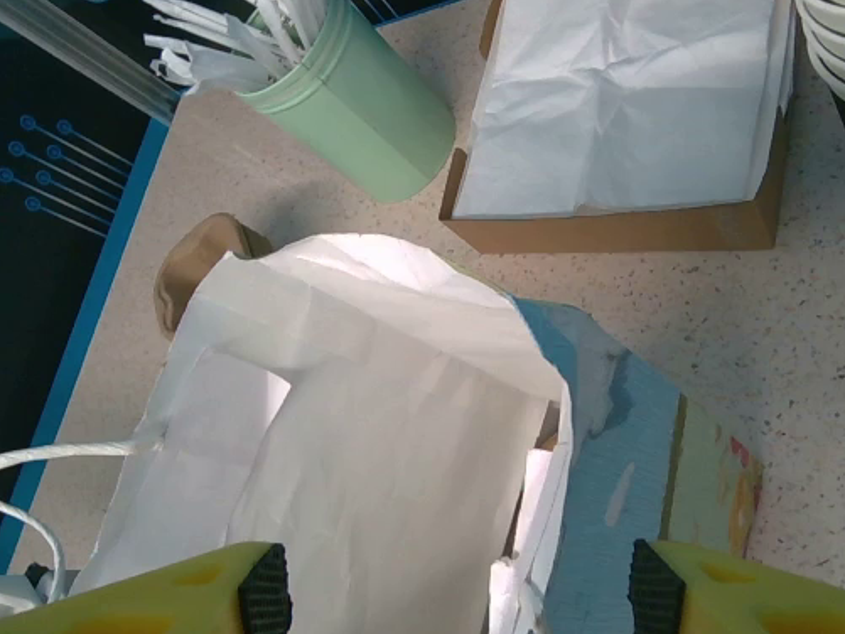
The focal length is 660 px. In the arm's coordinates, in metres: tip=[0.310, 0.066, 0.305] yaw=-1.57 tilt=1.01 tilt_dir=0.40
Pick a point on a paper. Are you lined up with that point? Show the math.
Paper: pixel (626, 76)
Spot straight below the gripper: (782, 613)
Gap right in the image ≈ -0.021 m
Gap up in the image ≈ 0.319 m
Image right, in the arm's axes = (cos(yaw), sin(yaw)) = (cos(-1.57), sin(-1.57)) = (0.001, -1.000)
Image up, in the arm's axes = (-sin(yaw), cos(yaw)) = (1.000, 0.001)
Move = gap right × image right + gap up × image up = -0.021 × (0.001, -1.000) + 0.319 × (1.000, 0.001) = (0.319, 0.021) m
Target = tip + move = (0.310, 0.066) + (0.319, 0.021) = (0.629, 0.087) m
Distance to move = √(0.319² + 0.021²) = 0.320 m
Lined up (within 0.02 m)? 0.320 ≥ 0.02, so no
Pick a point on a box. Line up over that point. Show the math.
Box: pixel (739, 226)
Spot straight below the gripper: (782, 613)
Gap right in the image ≈ 0.023 m (measured in the arm's xy plane; from this camera angle, the point appears left of the landing spot)
Gap up in the image ≈ 0.196 m
Image right, in the arm's axes = (cos(yaw), sin(yaw)) = (cos(-1.57), sin(-1.57)) = (0.001, -1.000)
Image up, in the arm's axes = (-sin(yaw), cos(yaw)) = (1.000, 0.001)
Move = gap right × image right + gap up × image up = 0.023 × (0.001, -1.000) + 0.196 × (1.000, 0.001) = (0.196, -0.023) m
Target = tip + move = (0.310, 0.066) + (0.196, -0.023) = (0.506, 0.043) m
Distance to move = √(0.196² + (-0.023)²) = 0.197 m
Lined up before the move (within 0.02 m)? 0.197 ≥ 0.02, so no
